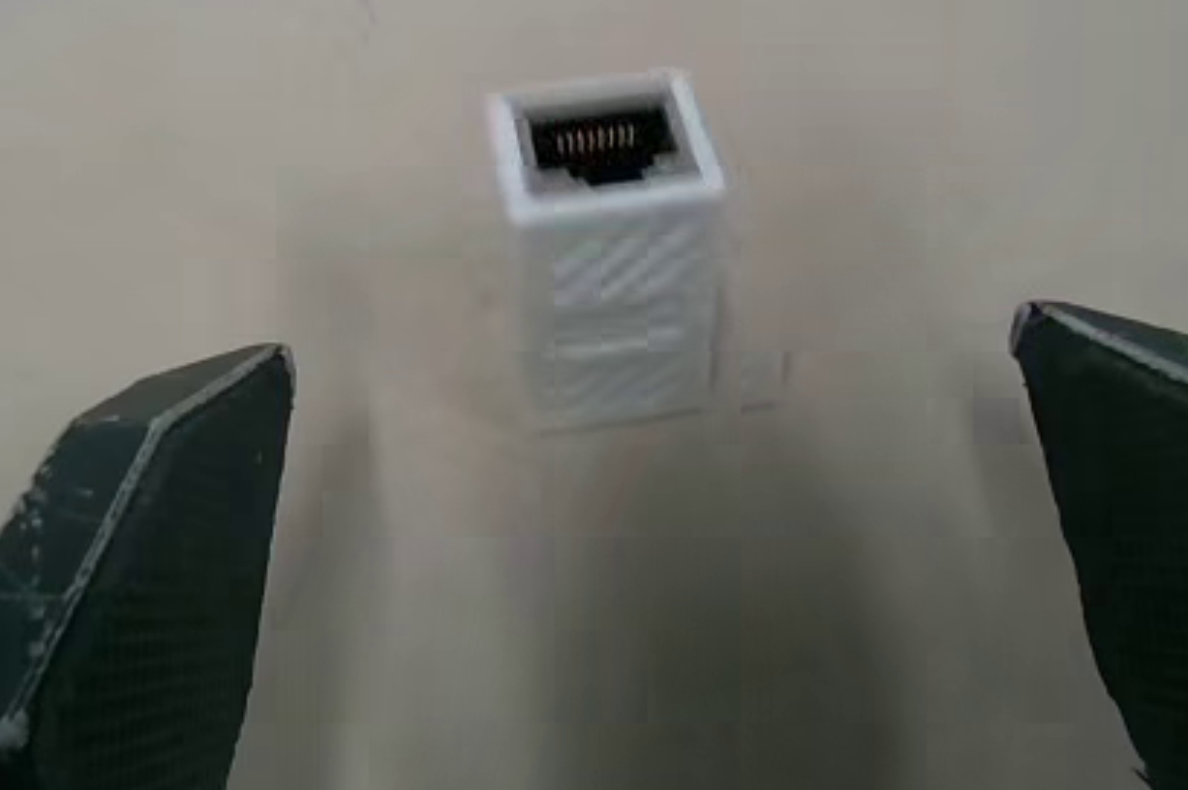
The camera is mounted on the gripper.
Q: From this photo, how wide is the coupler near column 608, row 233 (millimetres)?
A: 17 millimetres or so.
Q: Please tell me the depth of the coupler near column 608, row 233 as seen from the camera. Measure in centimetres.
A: Close to 9.7 centimetres.
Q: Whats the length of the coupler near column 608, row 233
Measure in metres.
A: 0.034 metres, roughly.
